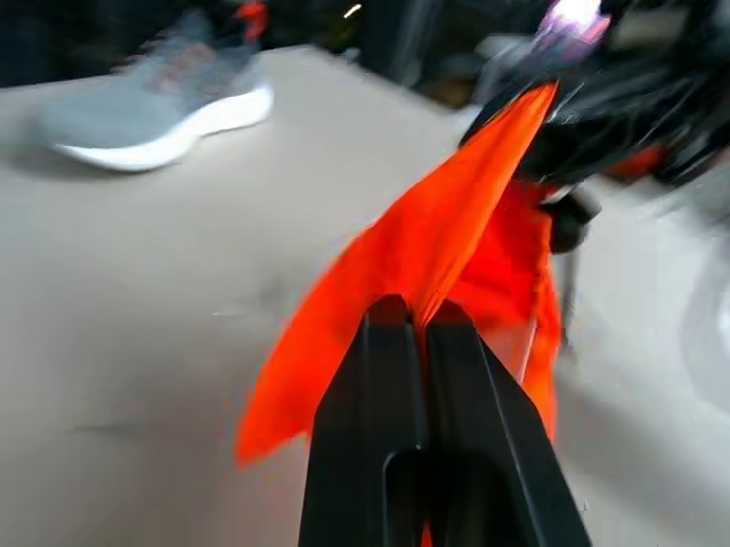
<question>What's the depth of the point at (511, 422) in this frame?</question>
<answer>The camera is separated from the point at (511, 422) by 0.062 meters.</answer>
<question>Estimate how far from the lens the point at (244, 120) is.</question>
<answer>The range from the camera to the point at (244, 120) is 0.491 meters.</answer>
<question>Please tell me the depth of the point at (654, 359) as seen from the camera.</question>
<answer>Along the camera's viewing axis, the point at (654, 359) is 0.384 meters out.</answer>
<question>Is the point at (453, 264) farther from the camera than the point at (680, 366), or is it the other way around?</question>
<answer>From the camera's viewpoint, the farther of the point at (453, 264) and the point at (680, 366) is the point at (680, 366).</answer>
